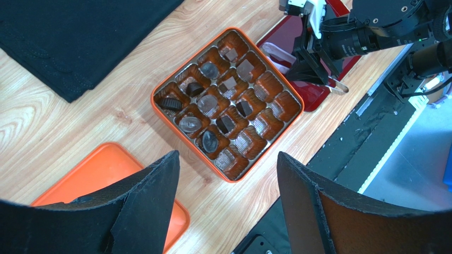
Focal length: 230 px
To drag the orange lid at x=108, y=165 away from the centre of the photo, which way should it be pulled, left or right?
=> left
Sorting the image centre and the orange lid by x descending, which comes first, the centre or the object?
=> the centre
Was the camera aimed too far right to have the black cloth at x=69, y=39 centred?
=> yes
